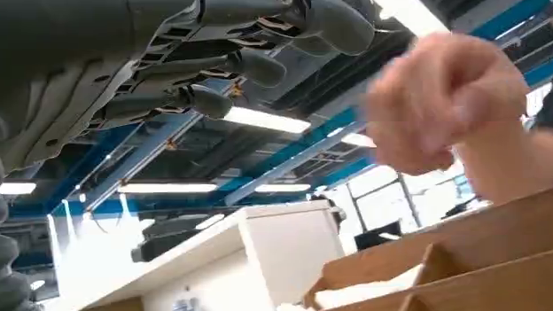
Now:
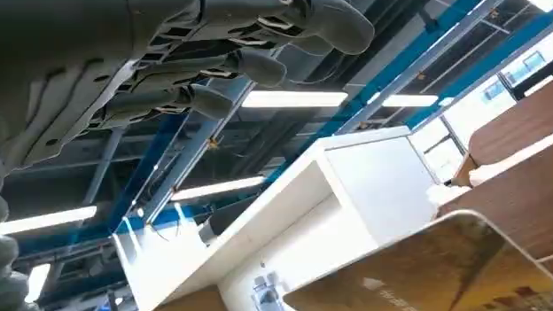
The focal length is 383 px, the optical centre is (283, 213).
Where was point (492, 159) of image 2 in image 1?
[334, 286]
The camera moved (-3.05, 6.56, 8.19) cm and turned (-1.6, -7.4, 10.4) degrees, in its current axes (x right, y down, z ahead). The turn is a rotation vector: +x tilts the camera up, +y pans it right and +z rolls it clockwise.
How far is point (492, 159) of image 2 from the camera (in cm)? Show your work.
In image 1: (334, 286)
Lens distortion: small
Corrected for the turn = (334, 286) rotated by (1.6, 7.4, -10.4) degrees = (397, 262)
Parallax in y = 262 - 159 = 103 px
Pixels from centre = 262 - 213 = 49 px
Depth = (focal length * move down - pixels from centre * move ahead) / parallax = (383 * 6.56 - 49 * 8.19) / 103 = (2512.48 - 401.31) / 103 = 2111.17 / 103 = 20.5 cm
